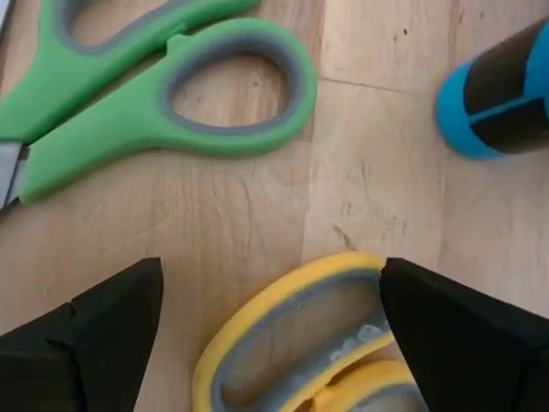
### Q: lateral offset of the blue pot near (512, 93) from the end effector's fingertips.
I'd say 2.4 in to the right.

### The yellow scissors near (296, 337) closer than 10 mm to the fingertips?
no

